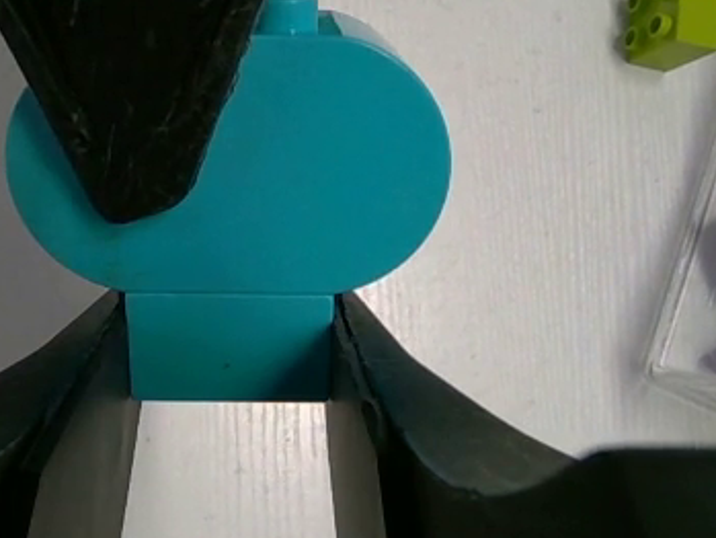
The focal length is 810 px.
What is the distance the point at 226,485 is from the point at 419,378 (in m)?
0.203

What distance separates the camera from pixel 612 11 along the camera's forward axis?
0.341 metres

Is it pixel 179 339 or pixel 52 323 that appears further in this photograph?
pixel 52 323

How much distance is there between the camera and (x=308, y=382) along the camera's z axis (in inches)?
5.16

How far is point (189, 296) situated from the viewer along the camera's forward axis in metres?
0.121

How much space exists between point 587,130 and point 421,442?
0.278 meters

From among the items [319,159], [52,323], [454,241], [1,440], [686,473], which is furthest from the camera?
[454,241]

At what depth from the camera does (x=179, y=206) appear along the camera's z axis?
0.375 ft

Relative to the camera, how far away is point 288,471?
0.963 feet

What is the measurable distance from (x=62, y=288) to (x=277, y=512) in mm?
110

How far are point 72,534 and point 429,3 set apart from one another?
0.883 feet

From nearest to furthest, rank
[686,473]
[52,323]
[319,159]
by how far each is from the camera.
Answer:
[686,473] < [319,159] < [52,323]

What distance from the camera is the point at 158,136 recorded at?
10.3 cm

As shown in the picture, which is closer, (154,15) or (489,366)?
(154,15)

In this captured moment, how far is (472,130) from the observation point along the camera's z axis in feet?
1.051

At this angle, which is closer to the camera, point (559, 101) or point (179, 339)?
point (179, 339)

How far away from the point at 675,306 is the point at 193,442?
201mm

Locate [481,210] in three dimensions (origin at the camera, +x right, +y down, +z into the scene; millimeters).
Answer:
(47, -23, 320)

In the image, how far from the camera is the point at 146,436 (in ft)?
0.917

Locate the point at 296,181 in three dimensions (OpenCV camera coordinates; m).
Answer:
(-0.009, -0.013, 0.115)

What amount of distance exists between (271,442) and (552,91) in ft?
0.583

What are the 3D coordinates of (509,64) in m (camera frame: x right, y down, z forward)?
(0.060, -0.082, 0.326)

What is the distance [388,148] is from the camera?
115 millimetres
